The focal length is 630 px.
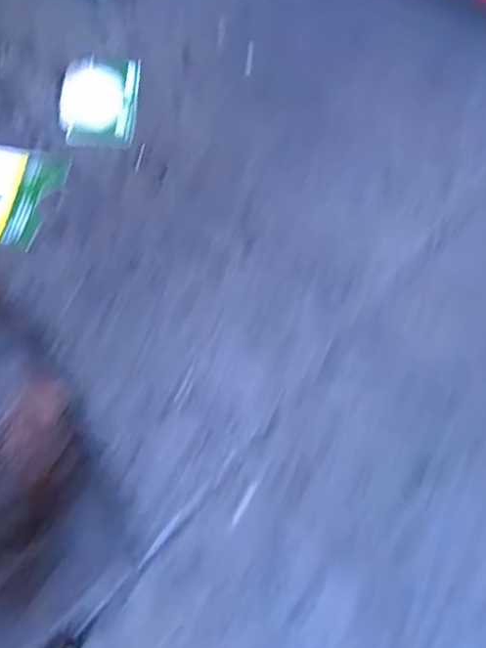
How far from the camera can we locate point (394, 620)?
37.3 centimetres

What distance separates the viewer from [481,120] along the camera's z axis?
45.7cm

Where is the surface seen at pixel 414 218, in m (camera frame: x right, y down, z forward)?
(0.124, -0.079, 0.460)

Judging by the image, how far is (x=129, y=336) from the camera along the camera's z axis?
0.426m

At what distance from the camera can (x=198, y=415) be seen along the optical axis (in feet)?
1.355

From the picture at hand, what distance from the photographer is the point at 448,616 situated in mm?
376

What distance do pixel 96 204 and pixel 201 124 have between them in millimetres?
107

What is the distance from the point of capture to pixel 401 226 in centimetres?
45.9

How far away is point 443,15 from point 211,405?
350 millimetres

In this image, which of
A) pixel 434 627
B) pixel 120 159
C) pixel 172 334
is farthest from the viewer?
pixel 120 159

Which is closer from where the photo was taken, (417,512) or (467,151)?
(417,512)

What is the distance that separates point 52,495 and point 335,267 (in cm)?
23.9

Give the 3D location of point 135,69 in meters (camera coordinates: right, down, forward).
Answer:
(-0.089, -0.212, 0.490)

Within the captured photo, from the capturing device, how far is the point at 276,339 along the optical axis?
433 mm

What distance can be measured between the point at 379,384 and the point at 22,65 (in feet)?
1.278

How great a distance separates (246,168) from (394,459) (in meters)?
0.228

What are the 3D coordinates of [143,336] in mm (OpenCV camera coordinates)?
(-69, 7, 427)

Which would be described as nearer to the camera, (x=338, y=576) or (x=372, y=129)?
(x=338, y=576)

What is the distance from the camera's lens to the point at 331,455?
1.328 ft

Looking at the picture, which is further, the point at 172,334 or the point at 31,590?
the point at 172,334

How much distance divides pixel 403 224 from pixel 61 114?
0.283 meters

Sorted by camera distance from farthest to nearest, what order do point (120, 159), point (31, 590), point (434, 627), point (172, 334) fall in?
point (120, 159) > point (172, 334) > point (434, 627) > point (31, 590)

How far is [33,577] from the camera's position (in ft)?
1.120
